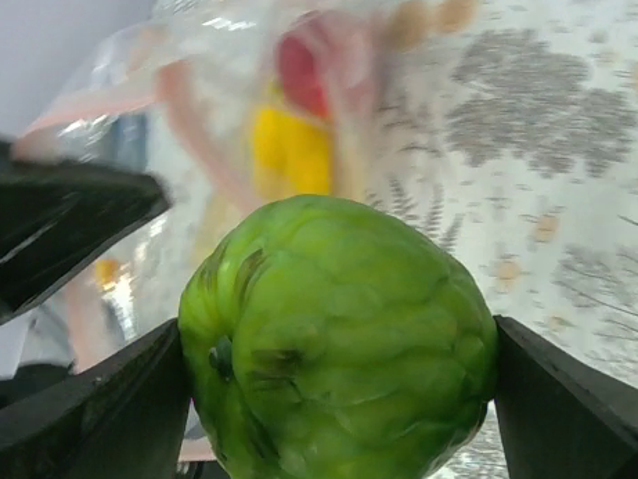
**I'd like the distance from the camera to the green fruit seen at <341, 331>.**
About 10.7 centimeters.

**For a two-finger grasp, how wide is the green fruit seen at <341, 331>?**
That'd be about 6.2 centimeters.

